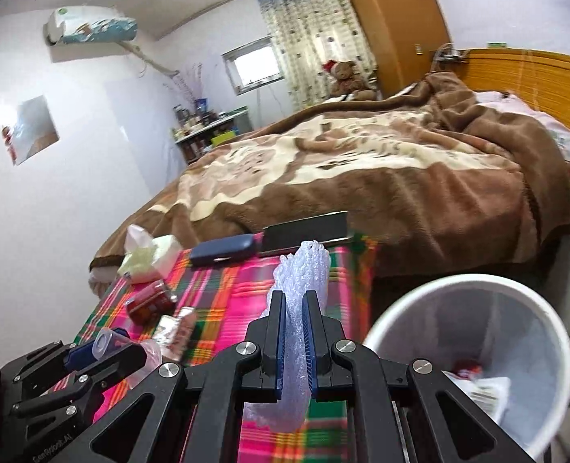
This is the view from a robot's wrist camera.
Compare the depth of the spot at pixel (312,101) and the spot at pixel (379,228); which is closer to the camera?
the spot at pixel (379,228)
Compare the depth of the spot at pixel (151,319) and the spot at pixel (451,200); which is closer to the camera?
the spot at pixel (151,319)
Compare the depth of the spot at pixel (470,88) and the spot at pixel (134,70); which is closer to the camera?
the spot at pixel (470,88)
